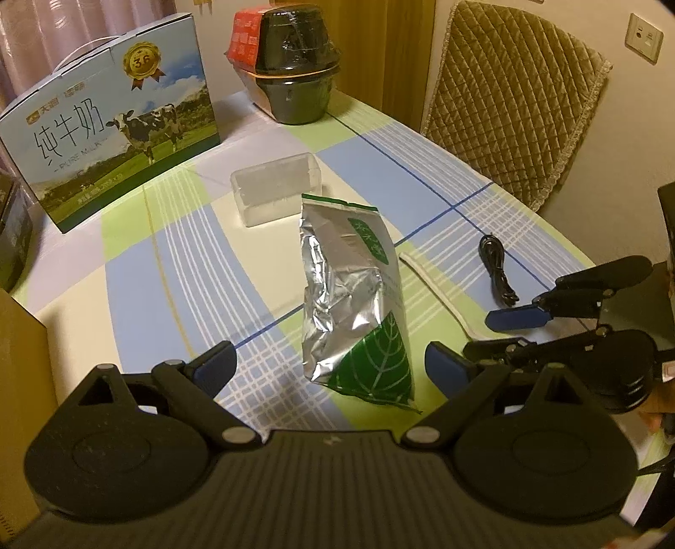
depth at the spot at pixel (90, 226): 13in
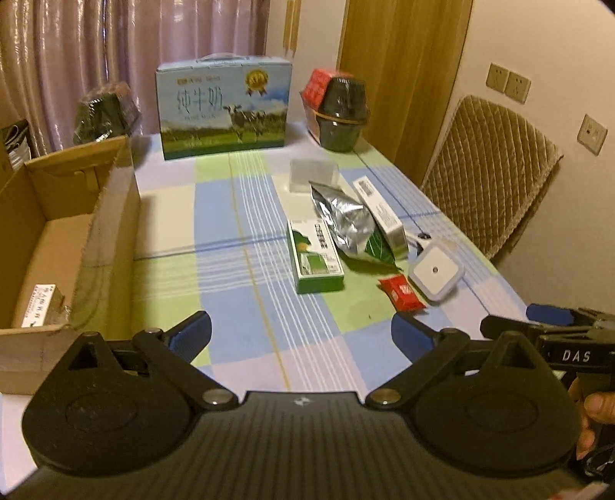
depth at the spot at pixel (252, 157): 23in
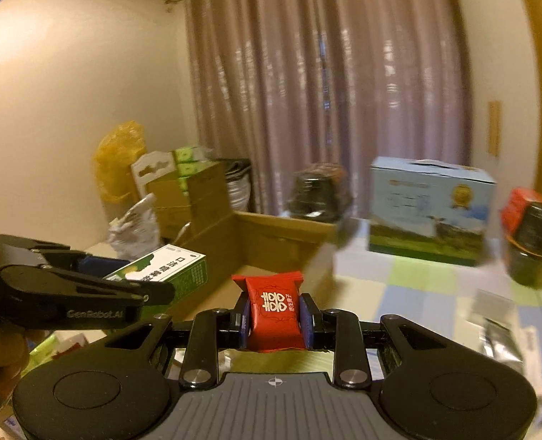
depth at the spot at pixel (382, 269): 20in
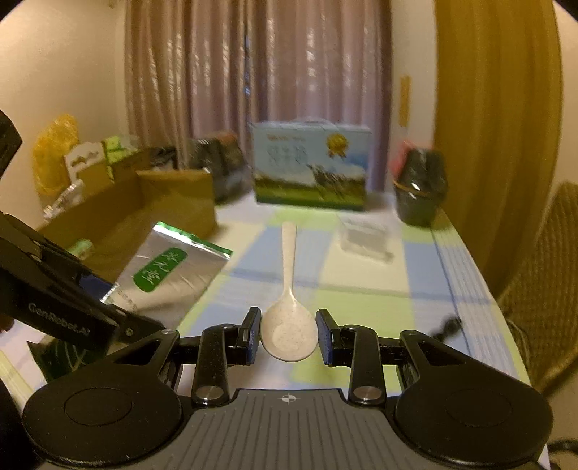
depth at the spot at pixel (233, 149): 26in
